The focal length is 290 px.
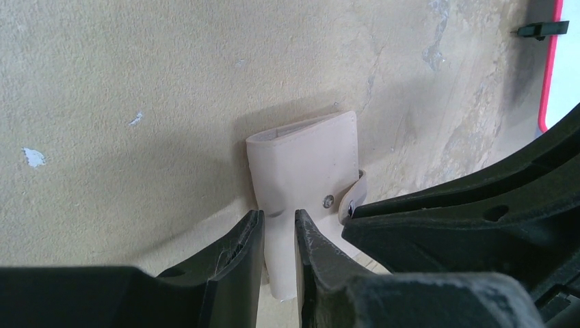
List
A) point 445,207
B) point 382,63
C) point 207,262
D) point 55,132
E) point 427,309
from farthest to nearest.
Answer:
1. point 382,63
2. point 445,207
3. point 55,132
4. point 207,262
5. point 427,309

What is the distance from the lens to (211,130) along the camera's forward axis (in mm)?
143

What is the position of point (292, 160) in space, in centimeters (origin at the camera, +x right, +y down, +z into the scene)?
(-0.1, -0.3, 15.1)

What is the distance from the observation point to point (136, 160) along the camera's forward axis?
0.413ft

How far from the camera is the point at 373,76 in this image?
0.206 metres

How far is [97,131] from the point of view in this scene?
4.51 inches

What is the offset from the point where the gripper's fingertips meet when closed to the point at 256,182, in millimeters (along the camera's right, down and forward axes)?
(-12, -17, 3)

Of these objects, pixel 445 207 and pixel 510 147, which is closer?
pixel 445 207

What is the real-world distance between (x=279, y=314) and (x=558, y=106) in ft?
1.276

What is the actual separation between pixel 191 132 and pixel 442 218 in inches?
4.71

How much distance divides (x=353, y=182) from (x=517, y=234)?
0.091 m

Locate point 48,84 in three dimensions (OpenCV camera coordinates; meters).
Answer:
(-0.086, -0.029, 0.102)

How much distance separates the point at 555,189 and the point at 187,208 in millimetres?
149

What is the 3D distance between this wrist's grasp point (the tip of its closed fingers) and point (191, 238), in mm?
47

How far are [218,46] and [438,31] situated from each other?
19.6 centimetres

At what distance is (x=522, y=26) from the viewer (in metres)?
0.347

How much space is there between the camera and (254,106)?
0.154 metres

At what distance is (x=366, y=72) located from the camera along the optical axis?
201mm

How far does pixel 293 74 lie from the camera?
0.541 feet

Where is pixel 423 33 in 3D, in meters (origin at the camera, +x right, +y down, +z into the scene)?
(0.101, -0.105, 0.230)

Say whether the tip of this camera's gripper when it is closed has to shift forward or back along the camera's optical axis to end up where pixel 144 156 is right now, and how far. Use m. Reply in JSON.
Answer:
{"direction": "back", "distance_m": 0.021}

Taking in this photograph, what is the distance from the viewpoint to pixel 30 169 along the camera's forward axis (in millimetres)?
105

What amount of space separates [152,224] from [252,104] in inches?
2.98

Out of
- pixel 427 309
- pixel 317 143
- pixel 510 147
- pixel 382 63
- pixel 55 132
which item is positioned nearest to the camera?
pixel 427 309

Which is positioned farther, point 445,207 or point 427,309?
point 445,207

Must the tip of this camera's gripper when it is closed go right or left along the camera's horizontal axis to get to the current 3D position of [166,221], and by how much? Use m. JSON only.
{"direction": "left", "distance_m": 0.054}
